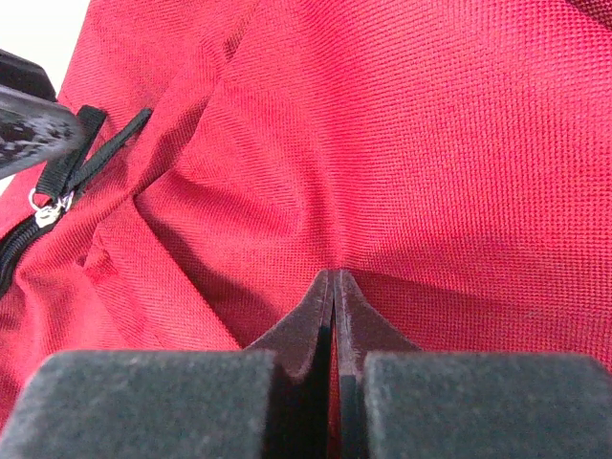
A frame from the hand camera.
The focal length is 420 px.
The distance from the fingertips to the bag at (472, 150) is 7 centimeters.
